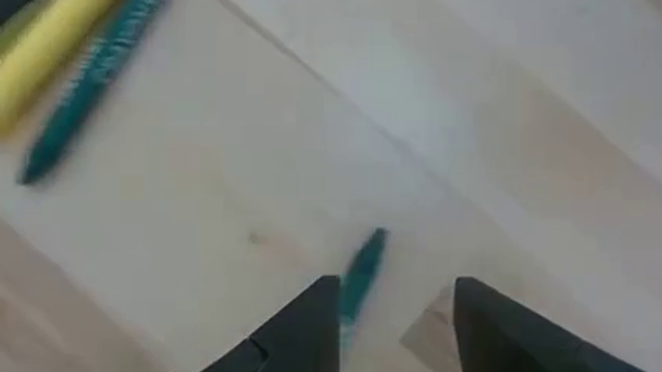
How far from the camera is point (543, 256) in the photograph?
0.143 m

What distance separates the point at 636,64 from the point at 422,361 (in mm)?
111

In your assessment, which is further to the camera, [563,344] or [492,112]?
[492,112]

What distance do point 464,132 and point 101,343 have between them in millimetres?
121

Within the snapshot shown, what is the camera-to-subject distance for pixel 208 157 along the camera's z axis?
152 mm

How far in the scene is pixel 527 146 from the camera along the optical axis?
0.488 ft

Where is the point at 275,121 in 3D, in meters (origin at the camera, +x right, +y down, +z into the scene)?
(-0.016, -0.019, 0.153)

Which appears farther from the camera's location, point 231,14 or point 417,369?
point 231,14

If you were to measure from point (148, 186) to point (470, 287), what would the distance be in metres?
0.099

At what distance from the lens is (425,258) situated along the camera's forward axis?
0.144m

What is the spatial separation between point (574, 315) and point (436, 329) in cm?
4.0

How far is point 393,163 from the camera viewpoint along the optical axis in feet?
0.490

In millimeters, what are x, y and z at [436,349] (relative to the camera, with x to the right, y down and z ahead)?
(30, 46, 139)

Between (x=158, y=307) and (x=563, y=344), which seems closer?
(x=563, y=344)

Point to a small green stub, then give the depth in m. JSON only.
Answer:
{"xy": [362, 272], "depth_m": 0.139}

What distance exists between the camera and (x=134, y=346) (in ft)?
0.470

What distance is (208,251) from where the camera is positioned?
147mm

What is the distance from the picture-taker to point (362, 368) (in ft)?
0.457
